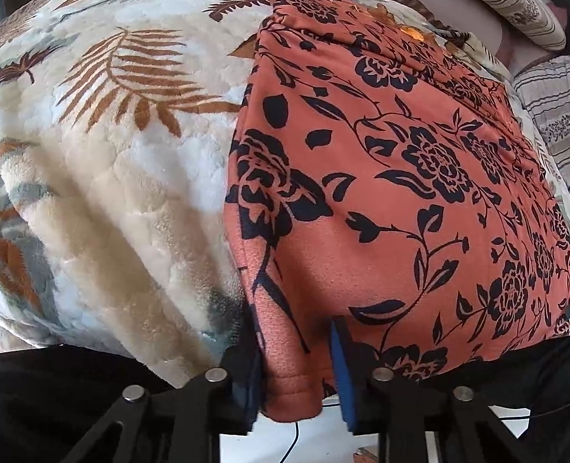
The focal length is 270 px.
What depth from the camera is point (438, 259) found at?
5.76 inches

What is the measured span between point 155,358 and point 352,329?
0.096m

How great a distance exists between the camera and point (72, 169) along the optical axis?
0.105m

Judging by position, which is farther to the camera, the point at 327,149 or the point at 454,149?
the point at 454,149

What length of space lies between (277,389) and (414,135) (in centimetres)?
19.6

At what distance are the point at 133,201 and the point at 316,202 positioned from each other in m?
0.087

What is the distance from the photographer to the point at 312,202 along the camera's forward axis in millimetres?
131

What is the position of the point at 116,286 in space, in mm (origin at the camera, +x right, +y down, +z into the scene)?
(-71, 22, 97)

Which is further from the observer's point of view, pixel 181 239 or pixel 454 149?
pixel 454 149

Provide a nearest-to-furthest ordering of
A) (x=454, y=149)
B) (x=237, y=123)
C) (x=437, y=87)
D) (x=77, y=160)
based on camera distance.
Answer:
(x=77, y=160) → (x=237, y=123) → (x=454, y=149) → (x=437, y=87)

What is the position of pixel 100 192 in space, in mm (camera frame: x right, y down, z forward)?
(-86, -20, 105)

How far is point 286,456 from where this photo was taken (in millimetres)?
406

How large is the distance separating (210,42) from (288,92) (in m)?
0.101

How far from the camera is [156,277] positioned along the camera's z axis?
0.105m

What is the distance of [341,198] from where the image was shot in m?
0.141

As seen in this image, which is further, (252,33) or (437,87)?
(437,87)

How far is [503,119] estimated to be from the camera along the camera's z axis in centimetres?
32.1

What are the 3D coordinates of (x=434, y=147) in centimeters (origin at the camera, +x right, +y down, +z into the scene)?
(12.0, -7.0, 19.0)

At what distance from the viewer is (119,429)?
5.0 cm

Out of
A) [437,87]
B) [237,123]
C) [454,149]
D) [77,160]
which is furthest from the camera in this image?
[437,87]

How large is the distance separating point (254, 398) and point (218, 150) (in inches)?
4.61

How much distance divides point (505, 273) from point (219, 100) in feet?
0.820

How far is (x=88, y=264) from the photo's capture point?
93 millimetres
